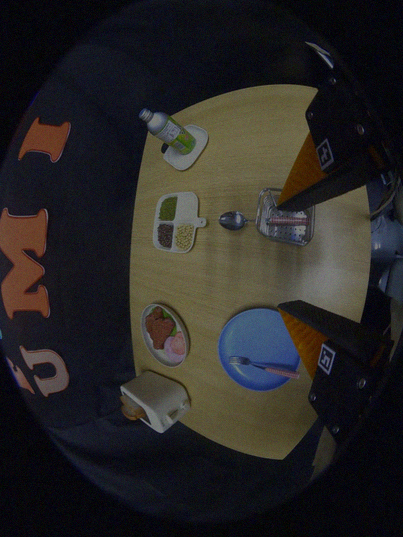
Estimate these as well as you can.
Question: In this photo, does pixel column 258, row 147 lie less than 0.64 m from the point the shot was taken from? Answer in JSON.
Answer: {"result": true}

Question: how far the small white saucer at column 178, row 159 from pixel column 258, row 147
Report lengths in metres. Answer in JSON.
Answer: {"result_m": 0.256}

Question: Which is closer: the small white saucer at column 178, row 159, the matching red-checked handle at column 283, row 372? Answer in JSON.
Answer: {"result": "matching red-checked handle"}

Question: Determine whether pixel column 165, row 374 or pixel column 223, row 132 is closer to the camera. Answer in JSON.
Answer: {"result": "pixel column 223, row 132"}

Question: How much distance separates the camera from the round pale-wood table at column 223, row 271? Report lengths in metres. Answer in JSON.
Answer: {"result_m": 0.396}

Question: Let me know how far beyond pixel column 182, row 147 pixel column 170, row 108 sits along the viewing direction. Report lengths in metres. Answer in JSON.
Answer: {"result_m": 0.197}

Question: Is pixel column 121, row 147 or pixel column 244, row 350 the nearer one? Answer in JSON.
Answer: {"result": "pixel column 244, row 350"}

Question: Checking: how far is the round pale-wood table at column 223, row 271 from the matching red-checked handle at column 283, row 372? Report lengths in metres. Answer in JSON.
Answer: {"result_m": 0.263}

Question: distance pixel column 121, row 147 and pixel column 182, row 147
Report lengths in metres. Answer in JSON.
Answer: {"result_m": 0.372}

